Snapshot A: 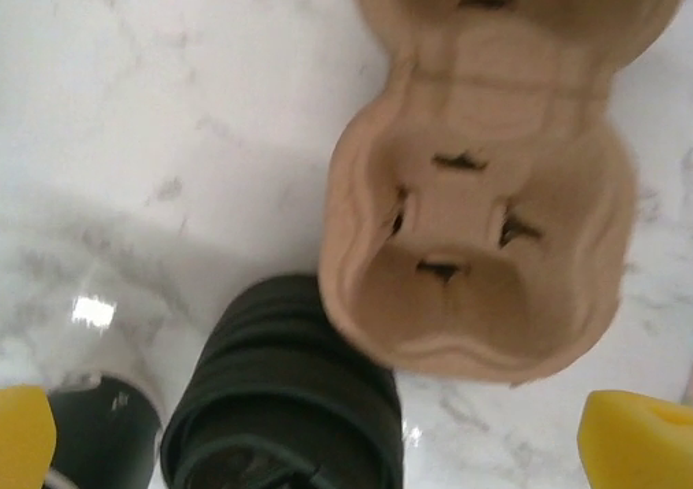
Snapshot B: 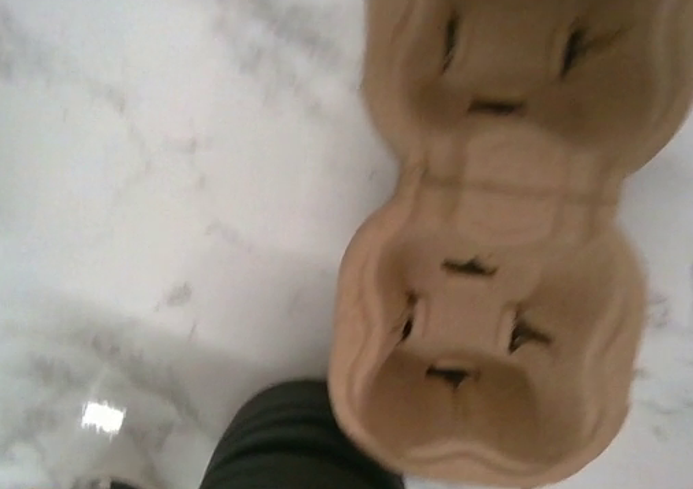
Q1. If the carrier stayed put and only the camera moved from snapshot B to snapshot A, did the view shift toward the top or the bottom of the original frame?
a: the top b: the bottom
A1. b

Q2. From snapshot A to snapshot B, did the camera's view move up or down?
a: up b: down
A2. a

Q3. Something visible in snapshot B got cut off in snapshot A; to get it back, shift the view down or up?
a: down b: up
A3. b

